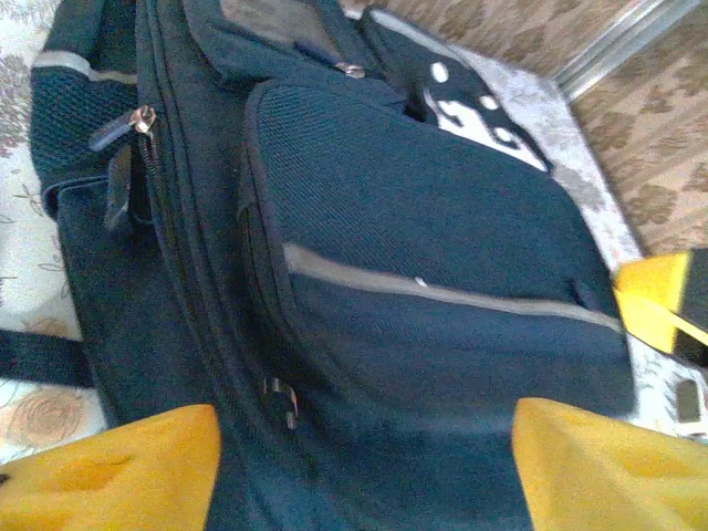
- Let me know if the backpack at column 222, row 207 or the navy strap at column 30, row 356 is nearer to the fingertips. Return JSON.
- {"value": "backpack"}
